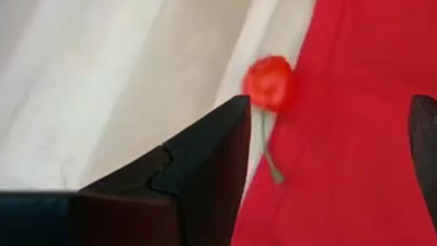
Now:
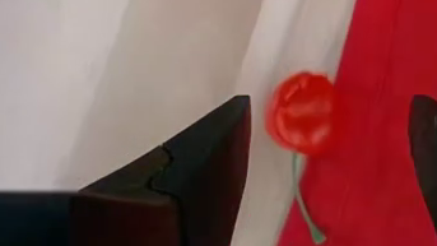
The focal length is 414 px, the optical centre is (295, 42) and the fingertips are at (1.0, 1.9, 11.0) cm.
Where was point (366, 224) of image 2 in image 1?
[314, 167]
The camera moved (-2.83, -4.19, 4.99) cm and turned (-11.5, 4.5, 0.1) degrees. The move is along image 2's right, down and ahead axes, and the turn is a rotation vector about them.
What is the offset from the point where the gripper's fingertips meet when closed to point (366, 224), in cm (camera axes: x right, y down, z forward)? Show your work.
In image 1: (314, 167)
Lens distortion: small
With the camera's turn undone = (314, 167) rotated by (11.5, -4.5, -0.1) degrees = (281, 80)
Disparity in y = 80 - 224 = -144 px
Pixels from centre = 80 - 42 = 38 px
Depth = (focal length * move down - pixels from centre * move ahead) / disparity = (414 * (-4.19) - 38 * 4.99) / (-144) = (-1734.66 - 189.62) / (-144) = -1924.28 / (-144) = 13.4 cm
Right of the camera = (x - centre x) * depth / focal length = (366 - 295) * 13.4 / 414 = 2.3 cm
Down from the camera = (y - centre y) * depth / focal length = (224 - 42) * 13.4 / 414 = 5.9 cm
Offset = (right, down, depth) - fingertips = (2.3, 5.9, 13.4) - (1.0, 1.9, 11.0) = (1.3, 4.0, 2.4) cm
If I closed now, would that point be between the fingertips? no
